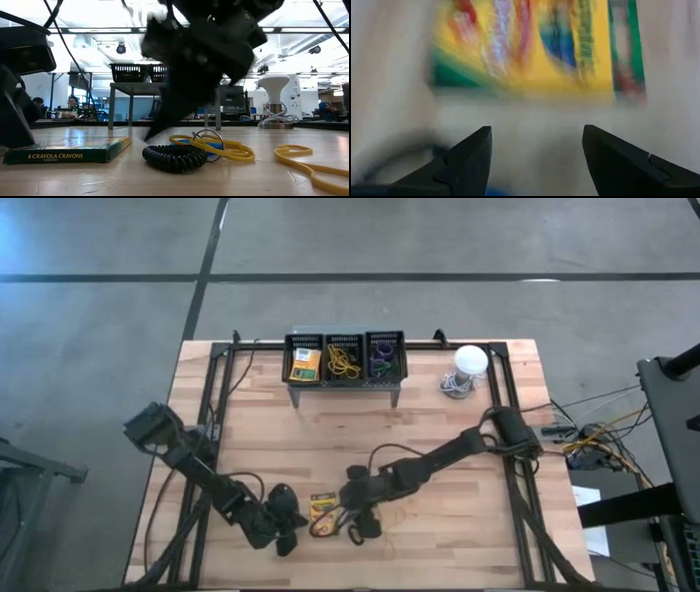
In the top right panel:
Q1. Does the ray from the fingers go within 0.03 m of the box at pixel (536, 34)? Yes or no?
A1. No

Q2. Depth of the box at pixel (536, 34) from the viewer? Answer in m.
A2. 0.127 m

